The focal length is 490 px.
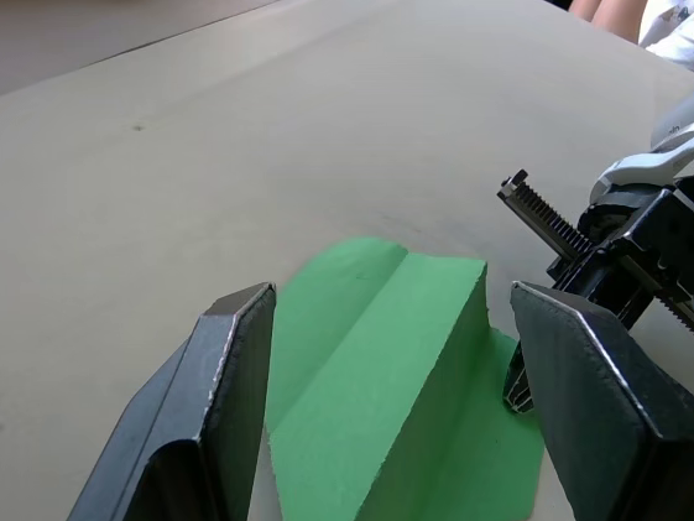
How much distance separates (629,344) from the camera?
68 mm

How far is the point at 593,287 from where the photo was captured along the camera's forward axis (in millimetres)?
193

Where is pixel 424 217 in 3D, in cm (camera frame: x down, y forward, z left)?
(-2.2, 25.3, -4.0)

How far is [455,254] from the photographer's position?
238 mm

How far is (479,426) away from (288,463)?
76 millimetres

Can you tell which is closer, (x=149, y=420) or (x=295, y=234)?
(x=149, y=420)

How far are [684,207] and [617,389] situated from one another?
0.150 m

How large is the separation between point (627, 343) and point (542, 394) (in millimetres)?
21

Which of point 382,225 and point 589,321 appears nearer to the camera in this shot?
point 589,321

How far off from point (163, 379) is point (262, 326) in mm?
22

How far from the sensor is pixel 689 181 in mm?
172

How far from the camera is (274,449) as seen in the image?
14.6cm

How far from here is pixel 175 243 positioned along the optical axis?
0.666 feet

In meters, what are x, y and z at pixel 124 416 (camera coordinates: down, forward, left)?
(0.020, 0.062, 0.029)

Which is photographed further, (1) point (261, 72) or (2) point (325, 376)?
(1) point (261, 72)

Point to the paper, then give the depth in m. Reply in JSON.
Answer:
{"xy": [394, 395], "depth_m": 0.156}

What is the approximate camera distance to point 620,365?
0.065 meters

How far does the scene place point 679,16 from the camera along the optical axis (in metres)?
0.817
